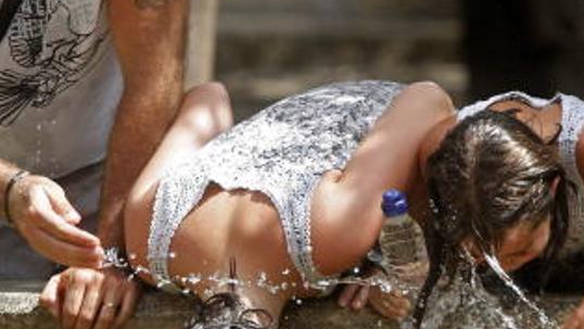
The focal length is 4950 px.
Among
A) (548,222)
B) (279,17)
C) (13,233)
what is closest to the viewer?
(548,222)

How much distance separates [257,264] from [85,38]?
1103 mm

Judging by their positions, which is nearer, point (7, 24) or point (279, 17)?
point (7, 24)

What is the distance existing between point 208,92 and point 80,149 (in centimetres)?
47

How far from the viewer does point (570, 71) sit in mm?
24352

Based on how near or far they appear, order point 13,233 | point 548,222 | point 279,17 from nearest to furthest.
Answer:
point 548,222 → point 13,233 → point 279,17

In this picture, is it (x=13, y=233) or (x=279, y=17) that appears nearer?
(x=13, y=233)

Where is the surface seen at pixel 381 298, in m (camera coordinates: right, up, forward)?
(0.20, -0.29, 10.79)

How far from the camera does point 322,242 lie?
10.5 meters

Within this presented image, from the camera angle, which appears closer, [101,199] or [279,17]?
[101,199]

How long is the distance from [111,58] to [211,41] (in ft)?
11.1

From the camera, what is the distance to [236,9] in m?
36.4

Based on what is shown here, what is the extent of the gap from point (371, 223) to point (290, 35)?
24.4 metres

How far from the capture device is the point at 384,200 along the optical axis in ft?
33.3

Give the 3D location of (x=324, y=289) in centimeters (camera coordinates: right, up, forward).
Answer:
(7, -27, 1083)

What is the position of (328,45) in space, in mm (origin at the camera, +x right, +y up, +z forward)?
(256, 841, 34818)

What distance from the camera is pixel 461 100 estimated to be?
28.7 meters

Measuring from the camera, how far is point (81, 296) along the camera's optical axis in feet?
35.8

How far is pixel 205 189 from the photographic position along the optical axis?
1074 cm

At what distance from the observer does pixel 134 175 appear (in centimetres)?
1113

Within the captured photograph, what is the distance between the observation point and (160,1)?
11.3 meters

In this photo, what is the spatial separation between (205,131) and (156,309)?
538 millimetres

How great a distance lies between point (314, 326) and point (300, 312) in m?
0.05
